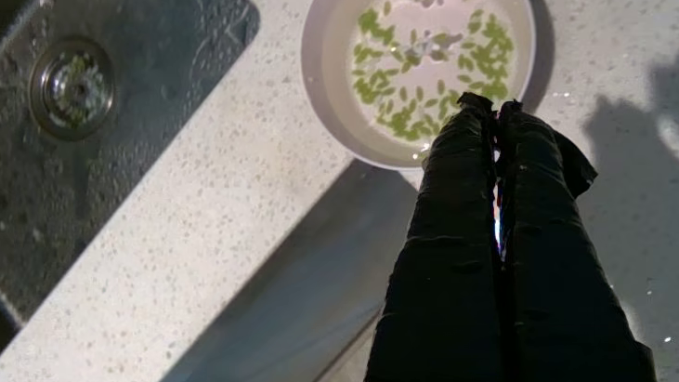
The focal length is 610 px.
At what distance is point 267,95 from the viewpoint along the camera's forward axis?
1.253 ft

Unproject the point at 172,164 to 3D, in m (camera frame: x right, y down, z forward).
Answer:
(-0.105, -0.017, 0.410)

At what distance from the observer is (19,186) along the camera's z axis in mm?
774

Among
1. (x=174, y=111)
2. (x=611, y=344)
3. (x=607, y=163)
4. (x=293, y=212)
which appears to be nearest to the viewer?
(x=611, y=344)

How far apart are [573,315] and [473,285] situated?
15 millimetres

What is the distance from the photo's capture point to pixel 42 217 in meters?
0.762

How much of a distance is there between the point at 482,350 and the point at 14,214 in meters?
0.807

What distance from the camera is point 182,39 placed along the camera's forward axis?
2.239ft

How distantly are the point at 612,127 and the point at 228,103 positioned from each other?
0.233 meters

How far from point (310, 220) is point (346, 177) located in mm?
36

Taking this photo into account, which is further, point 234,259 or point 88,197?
point 88,197

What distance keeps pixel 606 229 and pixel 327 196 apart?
0.538 ft

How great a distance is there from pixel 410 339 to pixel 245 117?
322 mm

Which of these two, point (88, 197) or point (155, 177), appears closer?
point (155, 177)

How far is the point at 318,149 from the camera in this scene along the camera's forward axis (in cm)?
36.7

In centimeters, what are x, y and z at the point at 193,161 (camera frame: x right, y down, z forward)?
(-9.0, -1.9, 40.4)

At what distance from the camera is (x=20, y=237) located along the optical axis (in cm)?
77.4

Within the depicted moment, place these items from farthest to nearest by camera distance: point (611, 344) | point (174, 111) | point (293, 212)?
1. point (174, 111)
2. point (293, 212)
3. point (611, 344)

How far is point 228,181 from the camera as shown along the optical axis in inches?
15.47

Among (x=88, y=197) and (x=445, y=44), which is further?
(x=88, y=197)

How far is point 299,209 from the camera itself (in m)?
0.373

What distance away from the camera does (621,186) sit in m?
0.298

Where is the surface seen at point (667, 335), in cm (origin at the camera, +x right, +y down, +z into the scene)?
(16.9, 7.5, 28.9)
